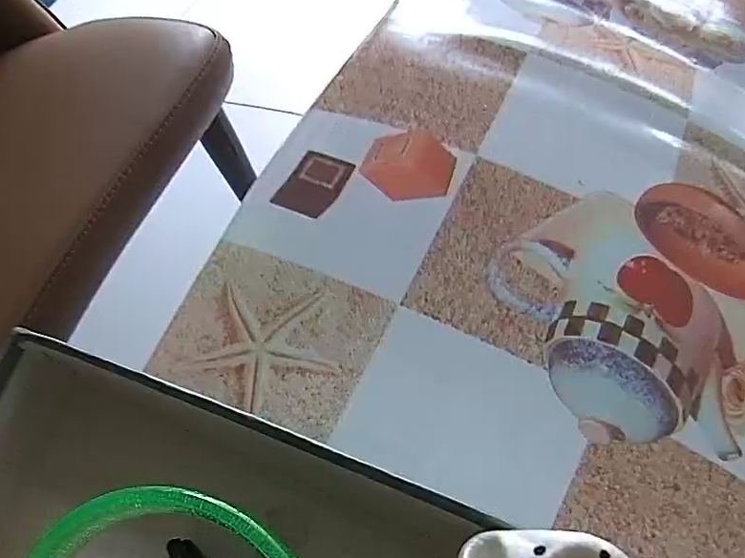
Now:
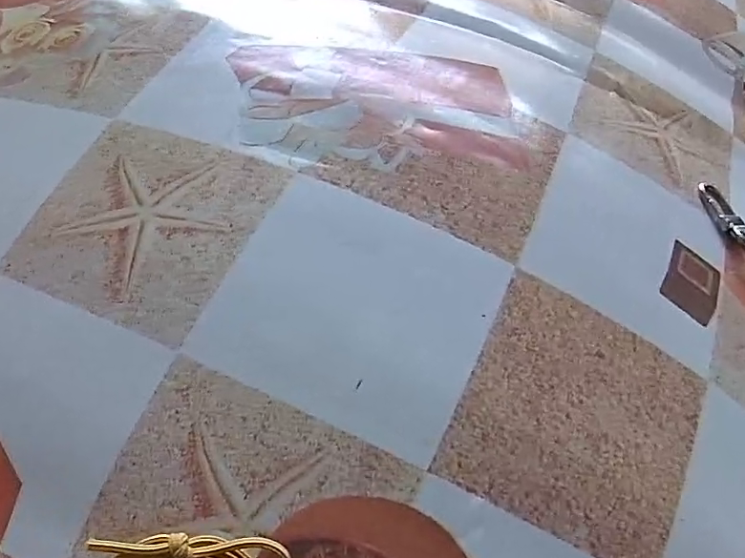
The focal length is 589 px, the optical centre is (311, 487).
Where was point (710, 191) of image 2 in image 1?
out of view
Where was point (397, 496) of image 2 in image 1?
out of view
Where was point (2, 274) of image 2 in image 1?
out of view
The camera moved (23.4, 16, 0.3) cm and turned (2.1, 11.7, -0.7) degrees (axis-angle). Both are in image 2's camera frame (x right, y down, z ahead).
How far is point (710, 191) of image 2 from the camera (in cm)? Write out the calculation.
Same point in image 1: out of view, so can't triangulate
Depth ≈ 15.0 cm
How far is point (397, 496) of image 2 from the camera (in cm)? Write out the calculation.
Same point in image 1: out of view, so can't triangulate
Depth ≈ 13.3 cm
